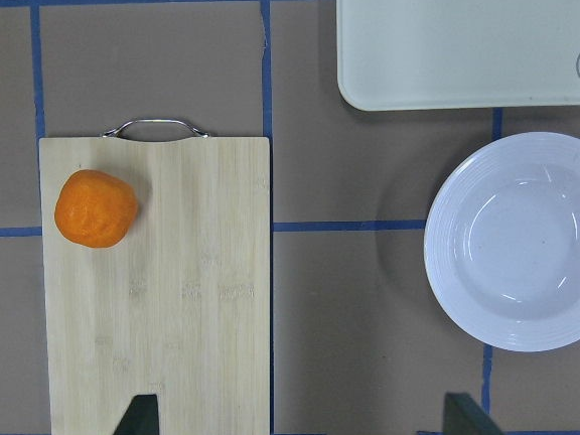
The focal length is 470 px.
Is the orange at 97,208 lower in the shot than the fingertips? No
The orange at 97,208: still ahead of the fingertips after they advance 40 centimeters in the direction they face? No
